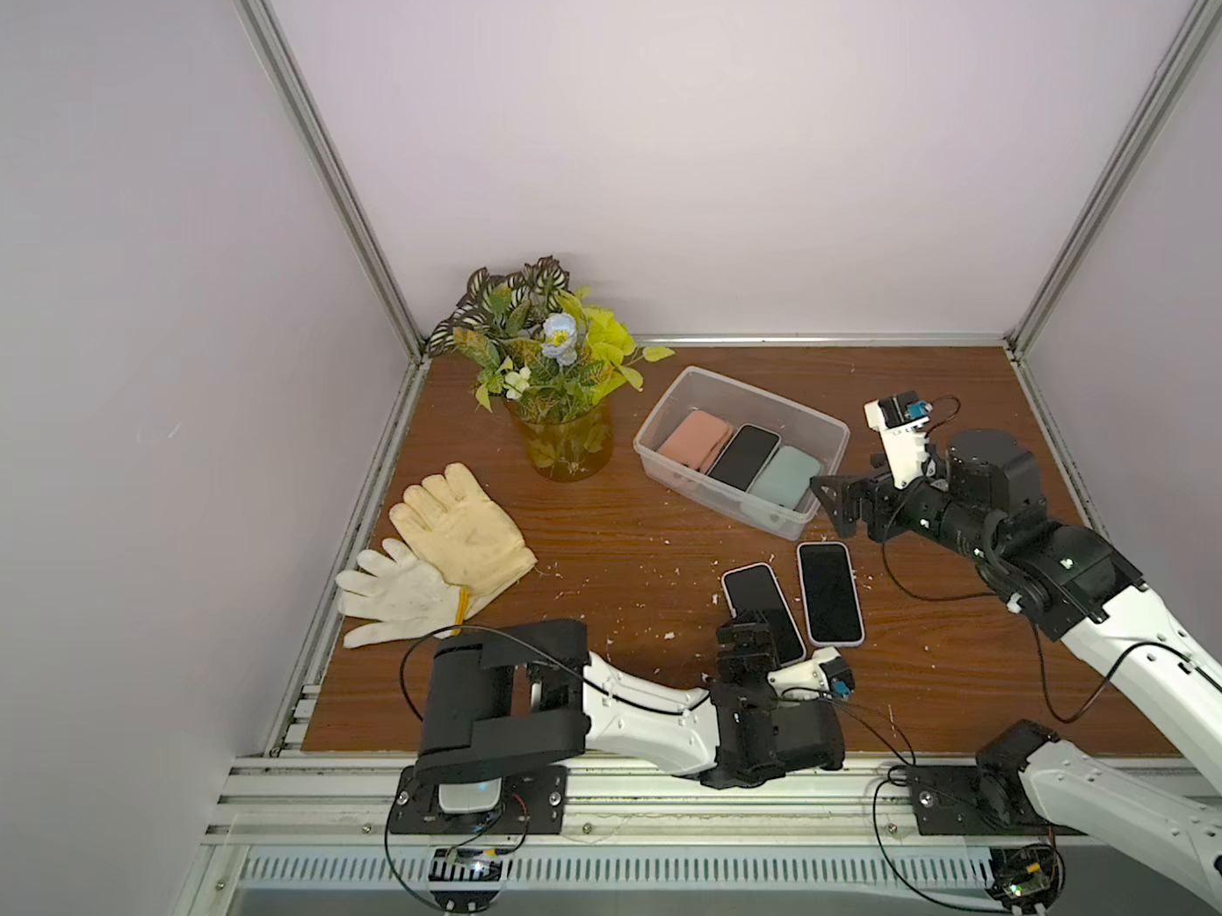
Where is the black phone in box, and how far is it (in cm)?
(741, 463), 104.6 cm
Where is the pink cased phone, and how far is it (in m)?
(697, 442), 1.066 m
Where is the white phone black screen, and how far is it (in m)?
(827, 573), 0.918 m
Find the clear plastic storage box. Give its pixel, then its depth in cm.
(755, 458), 104.8 cm
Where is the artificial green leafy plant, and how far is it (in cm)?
(545, 350), 87.1 cm
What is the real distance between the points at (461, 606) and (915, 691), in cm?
62.2
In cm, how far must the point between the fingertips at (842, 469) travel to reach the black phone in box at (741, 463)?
32.9
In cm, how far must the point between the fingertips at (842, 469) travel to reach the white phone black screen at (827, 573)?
25.6
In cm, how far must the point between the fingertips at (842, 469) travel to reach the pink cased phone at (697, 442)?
37.1
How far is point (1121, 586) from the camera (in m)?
0.484
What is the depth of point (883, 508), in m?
0.628
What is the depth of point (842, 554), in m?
0.943
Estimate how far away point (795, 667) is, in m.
0.732
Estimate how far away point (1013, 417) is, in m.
1.128
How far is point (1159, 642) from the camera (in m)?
0.455
